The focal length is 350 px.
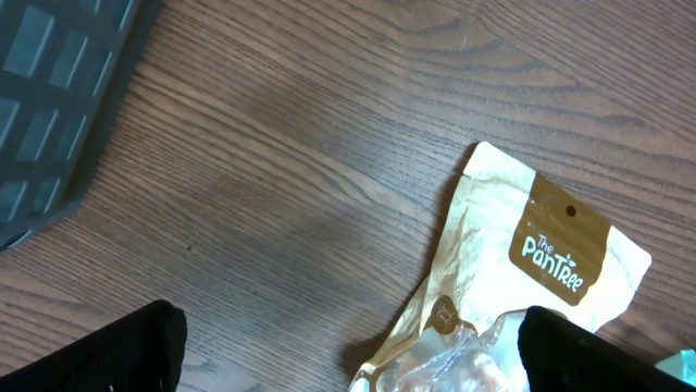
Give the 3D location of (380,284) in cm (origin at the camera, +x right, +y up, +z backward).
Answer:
(2.1, -6.0, -24.3)

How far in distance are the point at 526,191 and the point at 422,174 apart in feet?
0.220

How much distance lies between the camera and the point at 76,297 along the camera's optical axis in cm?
23.6

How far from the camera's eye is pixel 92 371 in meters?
0.065

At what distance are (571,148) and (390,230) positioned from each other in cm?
13.7

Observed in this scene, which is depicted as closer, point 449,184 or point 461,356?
point 461,356

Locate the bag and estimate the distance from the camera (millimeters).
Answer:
(545,256), 219 millimeters

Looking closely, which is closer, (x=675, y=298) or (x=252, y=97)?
(x=252, y=97)

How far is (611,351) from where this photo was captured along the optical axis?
0.068 m

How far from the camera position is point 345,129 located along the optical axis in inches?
9.28

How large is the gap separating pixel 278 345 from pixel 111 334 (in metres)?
0.188

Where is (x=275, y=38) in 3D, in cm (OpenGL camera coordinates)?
(-4.8, 10.3, -23.0)

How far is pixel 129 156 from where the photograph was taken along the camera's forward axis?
232 millimetres

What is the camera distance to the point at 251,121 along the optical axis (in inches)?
9.18

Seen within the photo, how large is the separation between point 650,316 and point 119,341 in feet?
1.069

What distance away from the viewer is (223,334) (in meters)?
0.242

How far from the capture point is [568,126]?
9.51 inches
